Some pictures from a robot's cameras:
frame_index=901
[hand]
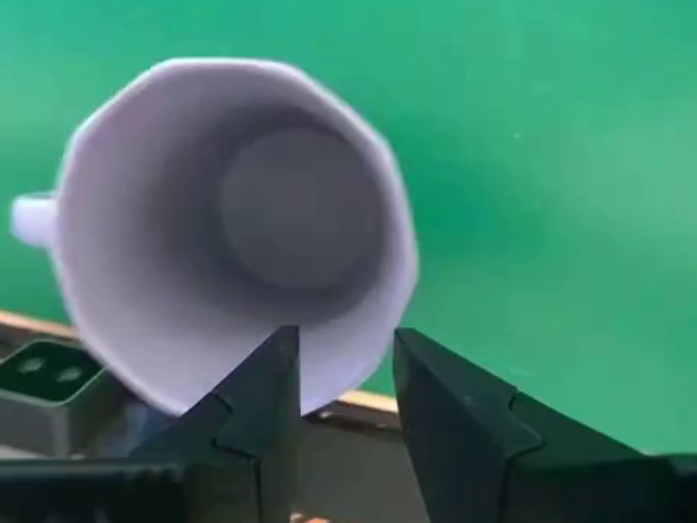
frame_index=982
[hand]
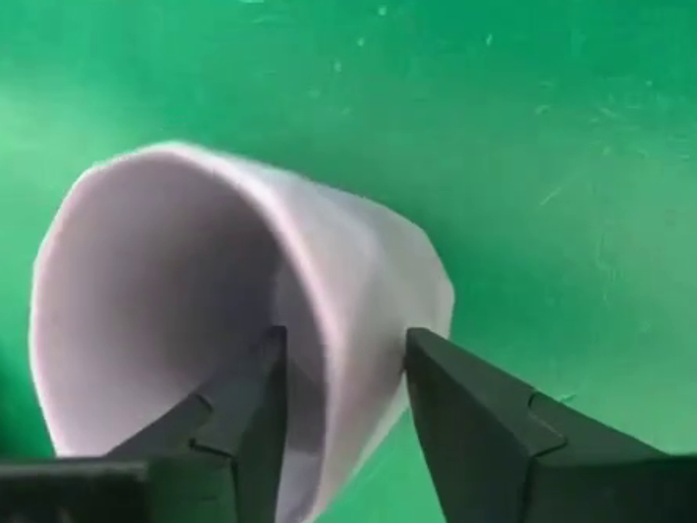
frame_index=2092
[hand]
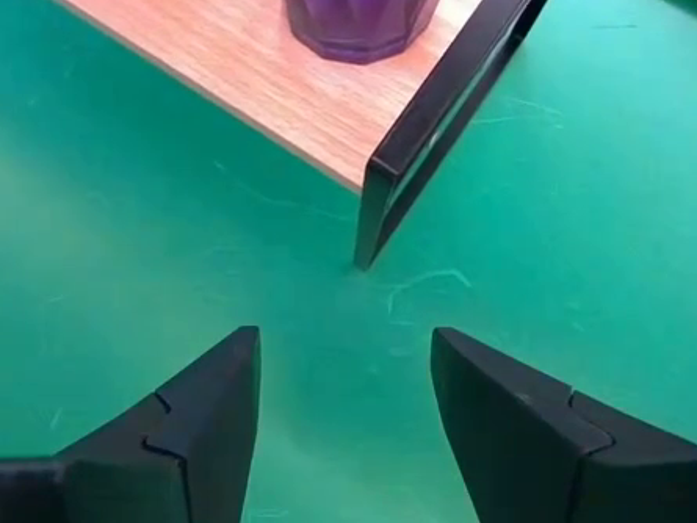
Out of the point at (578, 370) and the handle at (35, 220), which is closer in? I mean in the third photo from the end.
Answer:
handle at (35, 220)
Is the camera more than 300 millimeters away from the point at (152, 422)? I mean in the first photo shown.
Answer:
Nope
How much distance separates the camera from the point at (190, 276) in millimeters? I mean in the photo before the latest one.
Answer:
153
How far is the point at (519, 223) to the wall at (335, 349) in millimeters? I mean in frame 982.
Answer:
109
